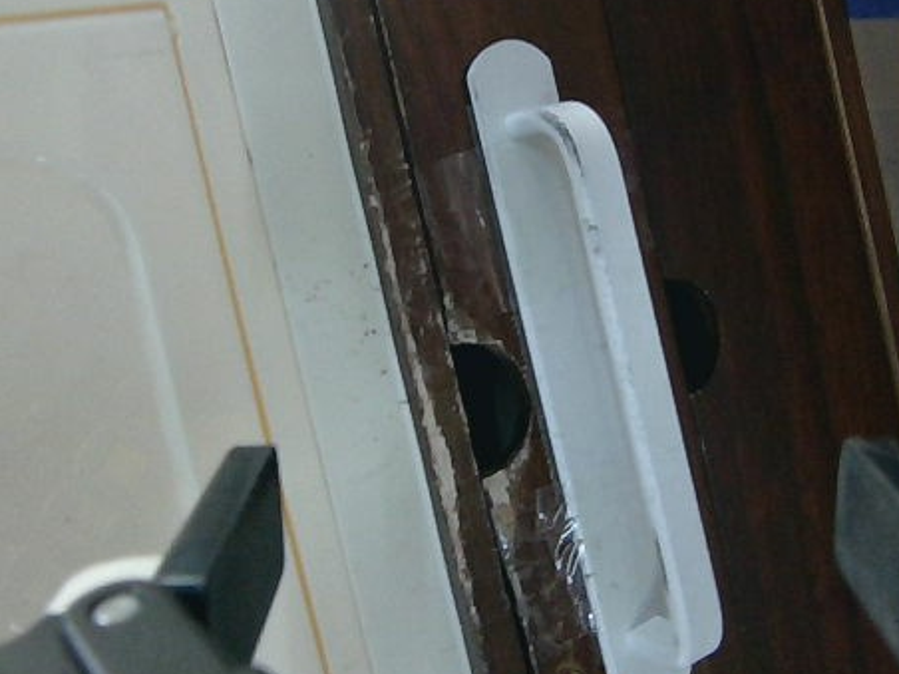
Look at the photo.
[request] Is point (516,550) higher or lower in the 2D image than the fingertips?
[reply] lower
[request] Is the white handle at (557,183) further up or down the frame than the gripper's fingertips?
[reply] up
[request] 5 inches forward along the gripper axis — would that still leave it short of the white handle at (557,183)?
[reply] no
